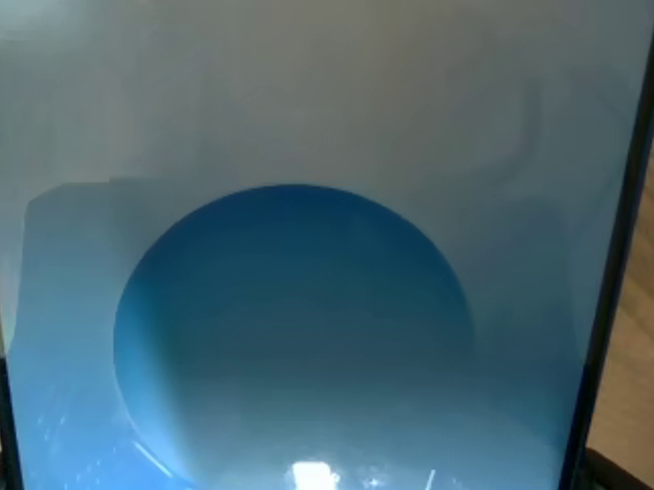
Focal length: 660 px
The distance between the camera and point (470, 45) comes out to 6.8 cm.
The distance between the camera and point (167, 88) comes out to 6.8 cm.
The distance between the camera and point (3, 110) comes out to 6.7 cm.
The distance between the camera and point (329, 221) comes out to 7.3 cm.
The distance between the camera and point (515, 442) comes out to 8.4 cm.
